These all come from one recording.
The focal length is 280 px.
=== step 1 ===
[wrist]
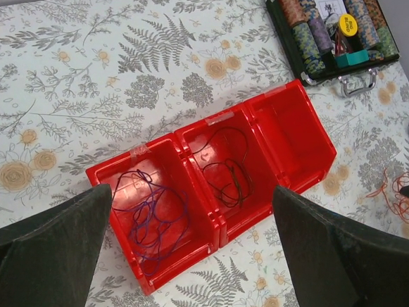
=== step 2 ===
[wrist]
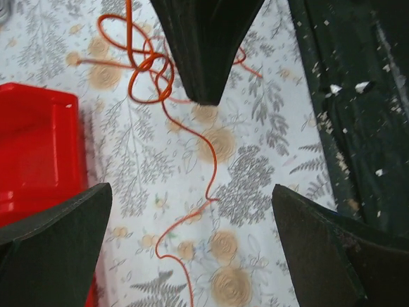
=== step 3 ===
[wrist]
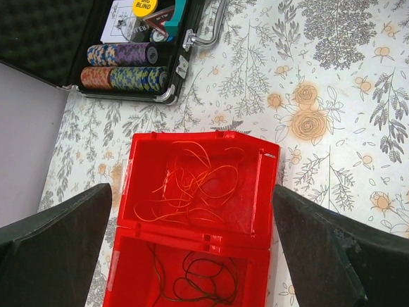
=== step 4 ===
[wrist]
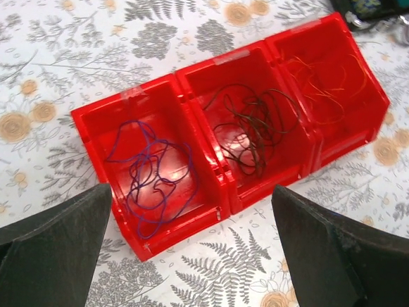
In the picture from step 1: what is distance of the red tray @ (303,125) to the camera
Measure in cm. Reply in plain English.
The red tray @ (303,125) sits about 48.2 cm away.
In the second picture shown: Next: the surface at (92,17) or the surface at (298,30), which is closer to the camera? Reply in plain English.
The surface at (298,30) is closer to the camera.
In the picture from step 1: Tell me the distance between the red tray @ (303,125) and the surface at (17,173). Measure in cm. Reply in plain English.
About 44.6 cm apart.
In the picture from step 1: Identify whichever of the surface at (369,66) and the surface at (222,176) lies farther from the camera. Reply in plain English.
The surface at (369,66) is the more distant one.
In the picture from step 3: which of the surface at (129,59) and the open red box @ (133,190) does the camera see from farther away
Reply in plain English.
My answer is the surface at (129,59).
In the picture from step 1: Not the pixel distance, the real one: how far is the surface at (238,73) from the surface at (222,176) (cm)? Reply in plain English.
Somewhere around 20.0 cm.
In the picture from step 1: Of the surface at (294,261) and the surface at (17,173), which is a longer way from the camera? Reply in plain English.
I'd go with the surface at (17,173).
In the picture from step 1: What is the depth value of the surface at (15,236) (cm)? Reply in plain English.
I'd estimate 7.5 cm.
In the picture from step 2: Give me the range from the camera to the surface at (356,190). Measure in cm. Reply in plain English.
I'd say 28.0 cm.
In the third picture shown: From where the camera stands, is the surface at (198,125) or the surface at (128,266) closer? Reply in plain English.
The surface at (128,266) is nearer the lens.
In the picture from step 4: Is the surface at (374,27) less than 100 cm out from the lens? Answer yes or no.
yes
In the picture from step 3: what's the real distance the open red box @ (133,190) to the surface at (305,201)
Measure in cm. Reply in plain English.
The distance is about 26.8 cm.
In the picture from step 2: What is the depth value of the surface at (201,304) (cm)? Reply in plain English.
It's about 27.2 cm away.
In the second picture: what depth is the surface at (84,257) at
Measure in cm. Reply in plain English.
Roughly 11.2 cm.
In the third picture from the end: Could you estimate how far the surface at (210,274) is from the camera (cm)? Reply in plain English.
I'd say 27.7 cm.
